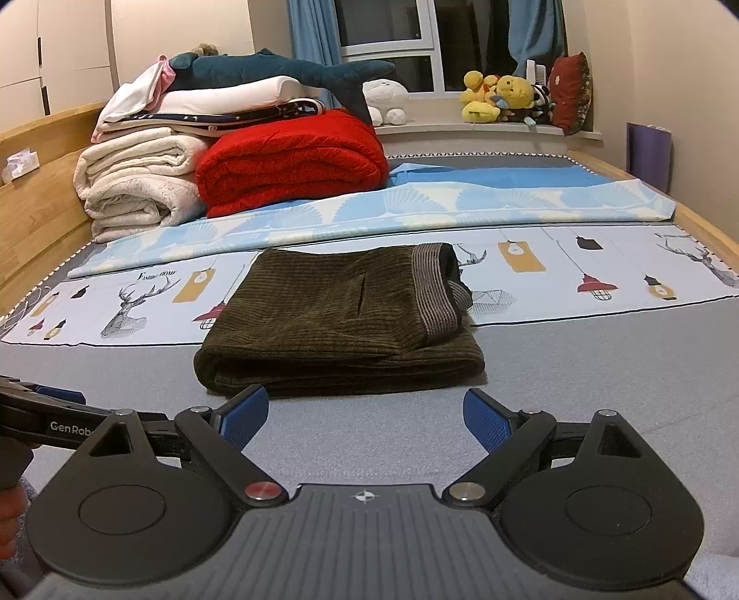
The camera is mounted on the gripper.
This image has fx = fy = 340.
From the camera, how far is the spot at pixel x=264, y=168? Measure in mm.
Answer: 934 millimeters.
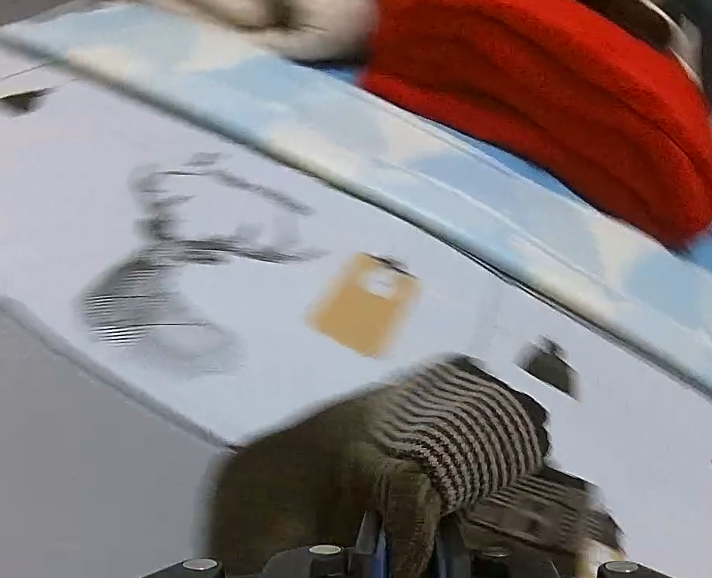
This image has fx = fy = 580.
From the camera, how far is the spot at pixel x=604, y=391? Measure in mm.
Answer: 500 millimeters.
